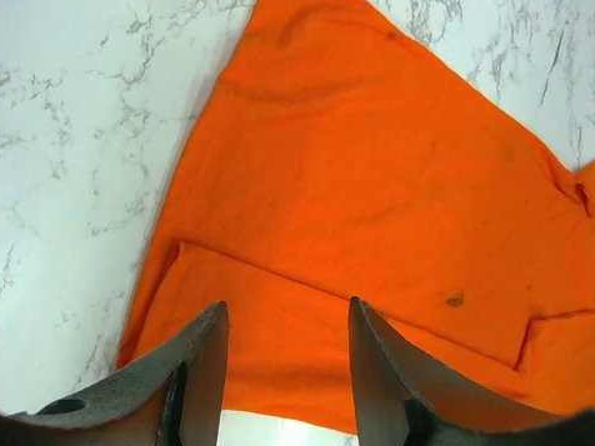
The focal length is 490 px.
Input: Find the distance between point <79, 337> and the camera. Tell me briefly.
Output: The depth of point <79, 337> is 29.1 cm.
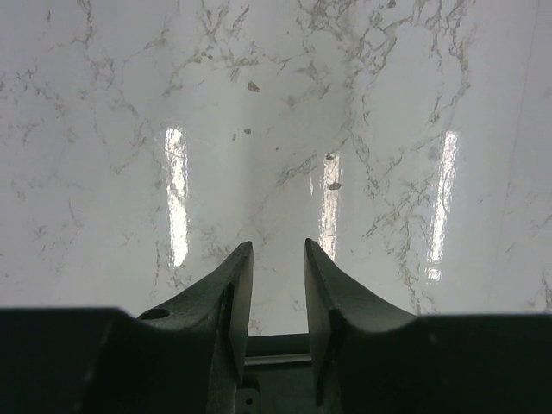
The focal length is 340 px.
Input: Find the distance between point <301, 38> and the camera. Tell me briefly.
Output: The depth of point <301, 38> is 25.9 cm.
